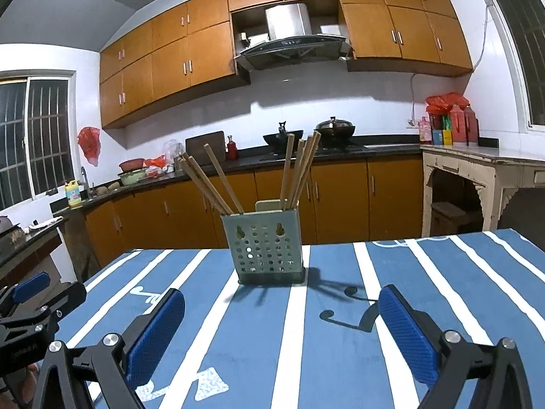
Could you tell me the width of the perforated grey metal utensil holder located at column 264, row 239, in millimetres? I'd estimate 128 mm.
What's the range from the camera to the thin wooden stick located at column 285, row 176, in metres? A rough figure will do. Around 0.33 m.
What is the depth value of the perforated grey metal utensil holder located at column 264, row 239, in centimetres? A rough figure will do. About 40 cm from the camera.
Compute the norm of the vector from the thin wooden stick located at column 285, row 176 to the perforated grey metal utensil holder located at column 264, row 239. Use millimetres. Looks like 121 mm.
